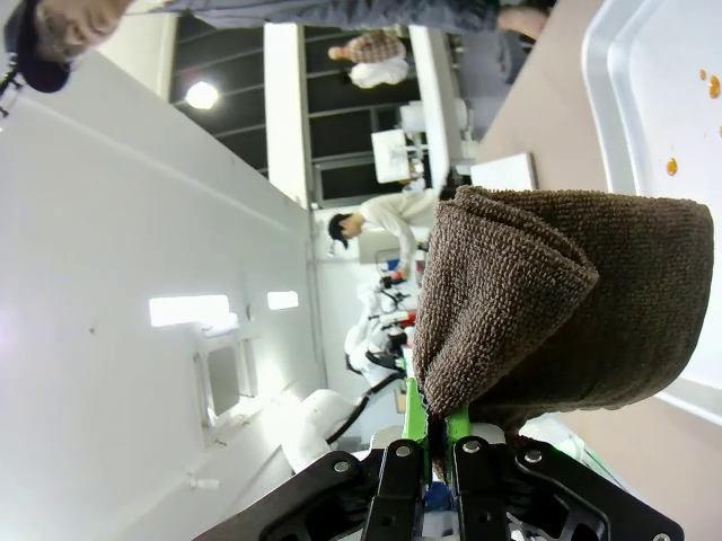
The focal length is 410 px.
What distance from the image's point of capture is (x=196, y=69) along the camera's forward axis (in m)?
5.771

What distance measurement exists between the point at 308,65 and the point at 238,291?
14.351 ft

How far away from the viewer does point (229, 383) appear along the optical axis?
318.9cm

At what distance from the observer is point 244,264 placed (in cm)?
386.0

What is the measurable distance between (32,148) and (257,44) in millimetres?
5406

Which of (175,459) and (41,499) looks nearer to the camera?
(41,499)

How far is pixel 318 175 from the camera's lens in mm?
6598

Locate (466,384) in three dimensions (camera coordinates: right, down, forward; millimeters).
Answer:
(32, 29, 111)

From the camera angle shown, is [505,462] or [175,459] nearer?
[505,462]

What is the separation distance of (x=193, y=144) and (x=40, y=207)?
1.765 meters

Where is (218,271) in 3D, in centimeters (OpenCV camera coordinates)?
(-113.5, -9.8, 330.2)

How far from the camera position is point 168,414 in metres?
2.294

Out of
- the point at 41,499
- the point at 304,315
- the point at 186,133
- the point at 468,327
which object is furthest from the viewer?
the point at 304,315

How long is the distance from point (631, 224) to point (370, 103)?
6.905 m

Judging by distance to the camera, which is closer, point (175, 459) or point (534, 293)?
point (534, 293)

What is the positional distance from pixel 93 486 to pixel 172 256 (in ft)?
5.232

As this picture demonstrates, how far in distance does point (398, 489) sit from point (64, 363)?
199.2cm

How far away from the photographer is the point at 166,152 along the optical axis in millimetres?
2610

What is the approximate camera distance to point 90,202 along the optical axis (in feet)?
5.971

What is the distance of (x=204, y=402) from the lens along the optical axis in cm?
274.0

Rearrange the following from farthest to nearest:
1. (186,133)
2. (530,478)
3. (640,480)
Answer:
(186,133), (640,480), (530,478)

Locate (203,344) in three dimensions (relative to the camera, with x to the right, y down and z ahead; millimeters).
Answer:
(-1115, 454, 2884)

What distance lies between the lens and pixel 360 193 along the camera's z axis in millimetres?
6664
